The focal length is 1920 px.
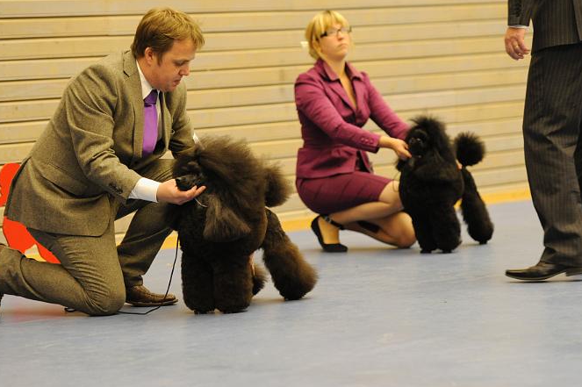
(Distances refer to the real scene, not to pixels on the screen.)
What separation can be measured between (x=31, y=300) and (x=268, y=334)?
1.92 metres

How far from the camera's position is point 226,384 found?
169 inches

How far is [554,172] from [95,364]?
2.13 metres

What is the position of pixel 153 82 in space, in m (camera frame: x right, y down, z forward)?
(-0.44, -0.36, 6.14)

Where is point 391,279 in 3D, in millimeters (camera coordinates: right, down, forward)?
(370, 316, 7048)

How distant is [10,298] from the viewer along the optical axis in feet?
23.3

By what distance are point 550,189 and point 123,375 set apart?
2.27m

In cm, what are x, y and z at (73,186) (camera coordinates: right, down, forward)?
(-69, -2, 613)

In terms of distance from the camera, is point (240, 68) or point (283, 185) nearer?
point (283, 185)

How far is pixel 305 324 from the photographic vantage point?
18.2ft

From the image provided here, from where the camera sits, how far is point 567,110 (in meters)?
6.34

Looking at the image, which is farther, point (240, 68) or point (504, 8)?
point (504, 8)

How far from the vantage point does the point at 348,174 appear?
893cm

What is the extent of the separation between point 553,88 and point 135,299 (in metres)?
1.58

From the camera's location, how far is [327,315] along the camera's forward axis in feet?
19.0

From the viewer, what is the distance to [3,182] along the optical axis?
849 cm

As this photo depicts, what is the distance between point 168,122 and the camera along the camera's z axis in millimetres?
6433

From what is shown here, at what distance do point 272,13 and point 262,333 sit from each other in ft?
19.1

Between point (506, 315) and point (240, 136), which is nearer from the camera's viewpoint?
point (506, 315)

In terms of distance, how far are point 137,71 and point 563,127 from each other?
1.43m

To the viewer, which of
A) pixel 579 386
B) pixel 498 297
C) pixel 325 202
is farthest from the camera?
pixel 325 202

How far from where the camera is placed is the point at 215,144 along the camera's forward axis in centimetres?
581

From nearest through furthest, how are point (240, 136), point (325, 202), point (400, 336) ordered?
point (400, 336) < point (325, 202) < point (240, 136)
